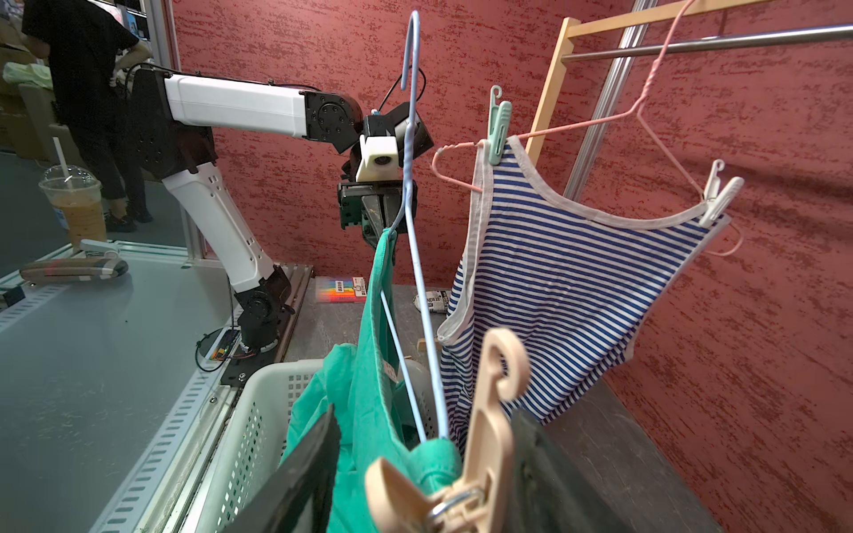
### When the white clothespin near (720, 198) is dragged toward the photo's centre, which side of it leads, right or left?
Left

### Should a gripper that must stay clear of the mint green clothespin near (498, 134) avoid moving right from the white clothespin near (720, 198), as seen by the camera?
No

### If a plan requires the mint green clothespin near (498, 134) to be right of the gripper in the camera view, is that requirement met?
Yes

